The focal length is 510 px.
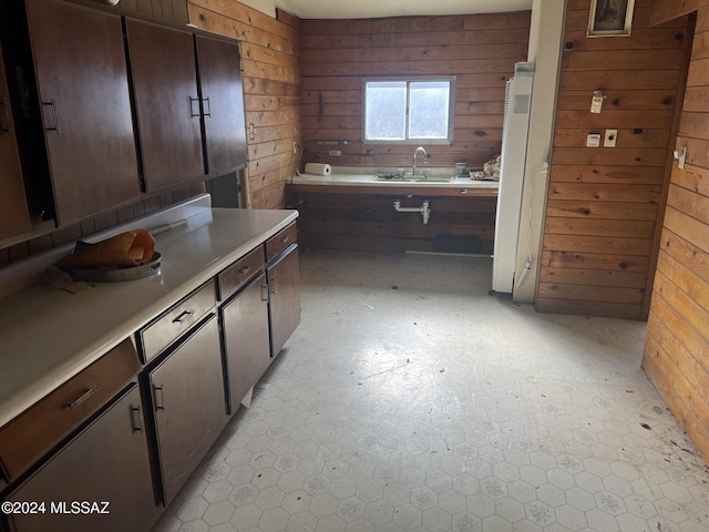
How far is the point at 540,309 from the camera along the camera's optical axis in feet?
12.0

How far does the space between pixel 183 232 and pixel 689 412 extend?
2511 millimetres

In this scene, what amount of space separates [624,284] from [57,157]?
3.41m

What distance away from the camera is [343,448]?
222 cm

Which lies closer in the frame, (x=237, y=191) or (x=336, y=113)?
(x=237, y=191)

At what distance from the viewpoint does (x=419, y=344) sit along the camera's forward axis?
3201 millimetres

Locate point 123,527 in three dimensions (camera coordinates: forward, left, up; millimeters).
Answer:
(1495, 679, -767)

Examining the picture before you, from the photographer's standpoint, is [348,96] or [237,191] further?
[348,96]

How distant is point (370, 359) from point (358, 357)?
8 centimetres

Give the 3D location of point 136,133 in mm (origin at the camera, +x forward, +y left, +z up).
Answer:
(2027, 868, 528)

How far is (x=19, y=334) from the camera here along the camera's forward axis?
1.40 meters

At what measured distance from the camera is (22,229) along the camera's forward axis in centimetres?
148

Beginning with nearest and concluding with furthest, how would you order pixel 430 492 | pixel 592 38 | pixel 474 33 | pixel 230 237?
pixel 430 492, pixel 230 237, pixel 592 38, pixel 474 33

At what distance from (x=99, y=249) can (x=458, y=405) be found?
69.9 inches

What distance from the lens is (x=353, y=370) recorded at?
288 centimetres

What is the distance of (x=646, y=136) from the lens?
10.6 ft

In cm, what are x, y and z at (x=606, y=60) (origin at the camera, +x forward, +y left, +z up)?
(317, -157, 128)

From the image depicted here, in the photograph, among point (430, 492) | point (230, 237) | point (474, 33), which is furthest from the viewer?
point (474, 33)

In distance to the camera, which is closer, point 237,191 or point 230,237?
point 230,237

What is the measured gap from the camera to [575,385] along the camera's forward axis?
2715 millimetres

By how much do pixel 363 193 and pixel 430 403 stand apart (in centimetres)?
254

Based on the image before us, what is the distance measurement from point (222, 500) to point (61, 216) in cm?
118

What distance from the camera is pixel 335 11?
456cm
